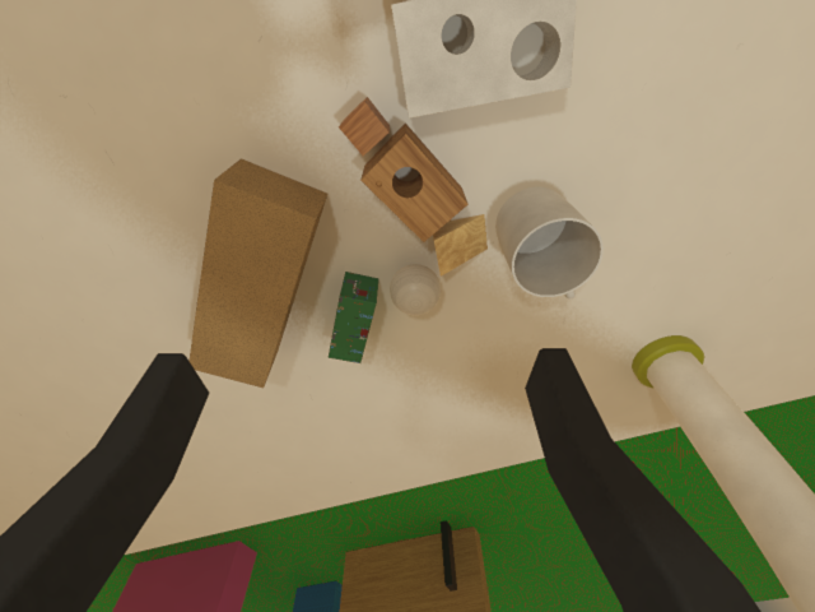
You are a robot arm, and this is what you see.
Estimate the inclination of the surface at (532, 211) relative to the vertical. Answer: about 1 degree
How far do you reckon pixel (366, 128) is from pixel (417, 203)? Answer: about 81 millimeters
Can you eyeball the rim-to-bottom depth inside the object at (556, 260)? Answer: about 86 millimeters
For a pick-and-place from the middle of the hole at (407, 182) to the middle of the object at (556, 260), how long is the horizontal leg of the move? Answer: about 154 millimeters
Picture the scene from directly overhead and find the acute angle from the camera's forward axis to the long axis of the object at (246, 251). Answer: about 24 degrees
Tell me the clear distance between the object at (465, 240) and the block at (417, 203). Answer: about 9 millimeters
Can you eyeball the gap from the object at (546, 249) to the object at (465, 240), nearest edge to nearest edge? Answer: about 11 millimeters
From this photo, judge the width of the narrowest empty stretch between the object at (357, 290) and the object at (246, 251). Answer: about 47 millimeters
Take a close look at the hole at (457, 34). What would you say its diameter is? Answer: about 26 millimeters
